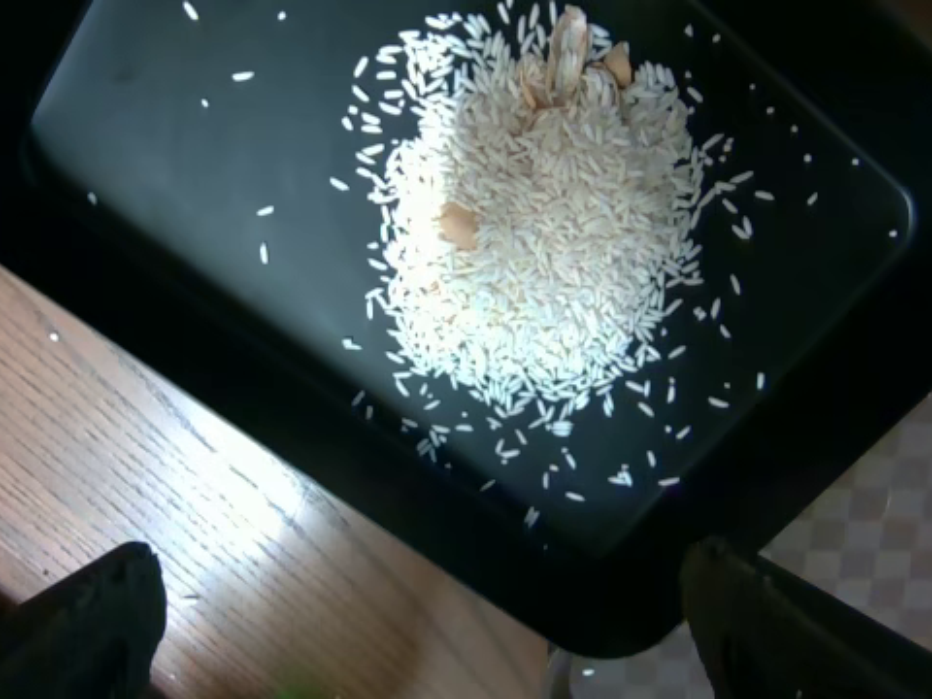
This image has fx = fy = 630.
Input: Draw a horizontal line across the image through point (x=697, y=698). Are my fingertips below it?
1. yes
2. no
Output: 2
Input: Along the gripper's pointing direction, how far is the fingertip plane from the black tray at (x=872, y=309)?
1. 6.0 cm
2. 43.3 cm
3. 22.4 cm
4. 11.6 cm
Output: 4
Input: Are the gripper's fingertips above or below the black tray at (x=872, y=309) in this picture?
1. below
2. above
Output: 1
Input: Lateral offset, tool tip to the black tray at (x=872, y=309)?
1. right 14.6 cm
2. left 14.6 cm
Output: 1
